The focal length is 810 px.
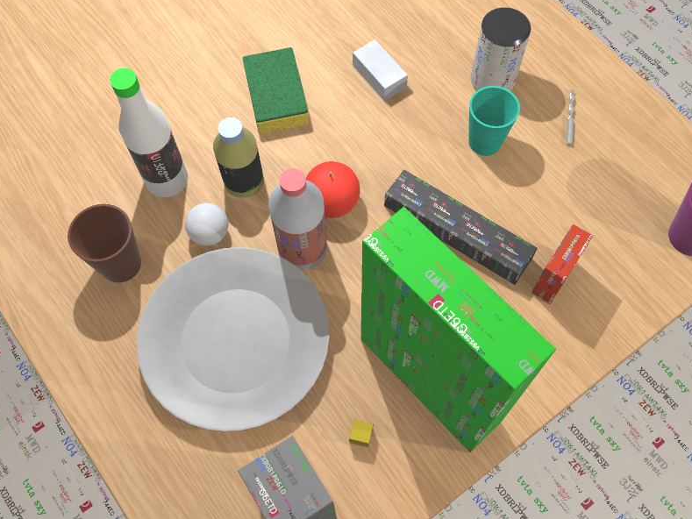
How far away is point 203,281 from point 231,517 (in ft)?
0.981

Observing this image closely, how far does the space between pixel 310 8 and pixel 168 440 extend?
26.99 inches

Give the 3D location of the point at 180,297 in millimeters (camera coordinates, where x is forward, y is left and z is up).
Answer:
(1044, 215, -49)

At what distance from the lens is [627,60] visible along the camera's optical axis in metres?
2.335

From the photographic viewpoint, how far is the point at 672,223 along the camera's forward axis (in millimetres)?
1069

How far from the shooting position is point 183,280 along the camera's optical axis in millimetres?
1047

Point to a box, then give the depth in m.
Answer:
(380, 69), 1.161 m

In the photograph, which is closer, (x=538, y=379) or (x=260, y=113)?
(x=538, y=379)

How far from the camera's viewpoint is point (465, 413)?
2.860 feet

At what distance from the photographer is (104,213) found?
1.017 metres

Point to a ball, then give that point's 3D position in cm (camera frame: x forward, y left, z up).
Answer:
(206,224), at (104.0, 18.0, 4.5)

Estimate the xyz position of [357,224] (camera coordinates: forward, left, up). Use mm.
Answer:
(1097, -16, 47)

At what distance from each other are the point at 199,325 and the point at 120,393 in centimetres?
12.8

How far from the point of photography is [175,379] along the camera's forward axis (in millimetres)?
1002

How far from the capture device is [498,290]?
105.5cm

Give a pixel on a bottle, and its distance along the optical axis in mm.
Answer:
[238,159], 1027 mm

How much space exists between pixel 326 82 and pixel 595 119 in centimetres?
39.4

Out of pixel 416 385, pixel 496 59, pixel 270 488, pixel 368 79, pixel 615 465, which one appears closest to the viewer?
pixel 270 488

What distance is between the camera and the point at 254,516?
0.945 metres
